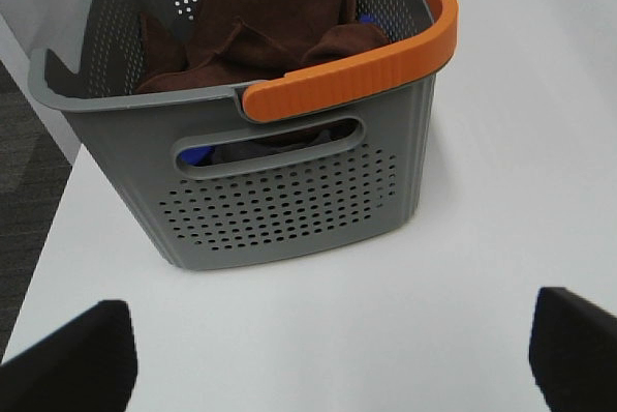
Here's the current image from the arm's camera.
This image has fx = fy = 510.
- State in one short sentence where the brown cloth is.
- The brown cloth is in the basket.
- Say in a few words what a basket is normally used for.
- Holding and carrying items
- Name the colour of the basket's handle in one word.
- Orange
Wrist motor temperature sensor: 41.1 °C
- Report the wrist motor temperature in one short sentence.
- The wrist motor temperature is 41.1 °C.
- What forward distance along the gripper's pointing direction separates the fingertips from the grey perforated basket near (280,207)?
- 24.4 cm
